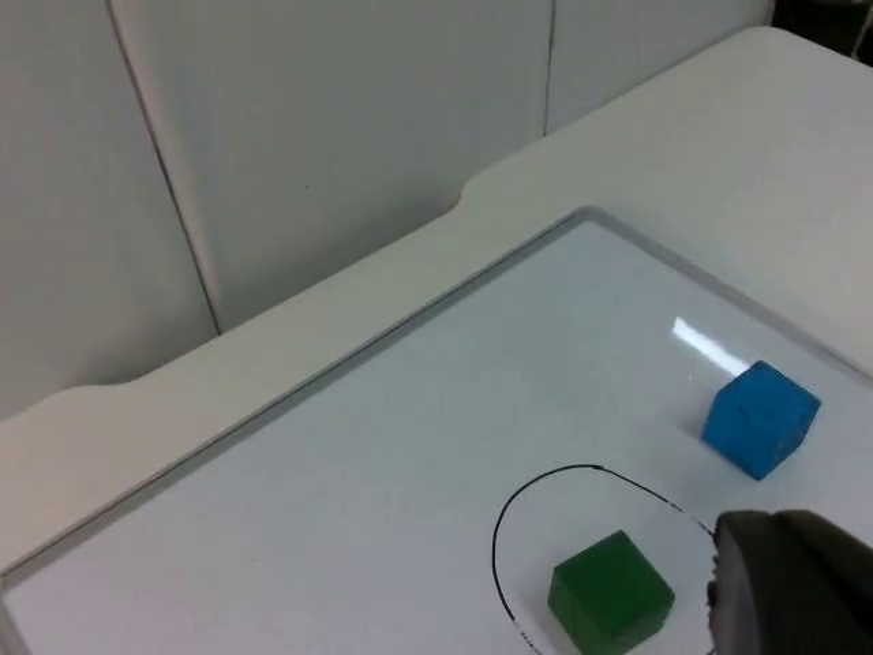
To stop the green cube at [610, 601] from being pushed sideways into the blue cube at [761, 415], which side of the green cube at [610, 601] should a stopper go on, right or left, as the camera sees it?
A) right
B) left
A
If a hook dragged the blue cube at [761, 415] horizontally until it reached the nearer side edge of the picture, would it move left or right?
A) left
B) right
B
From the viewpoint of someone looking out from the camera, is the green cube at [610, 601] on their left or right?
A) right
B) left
A
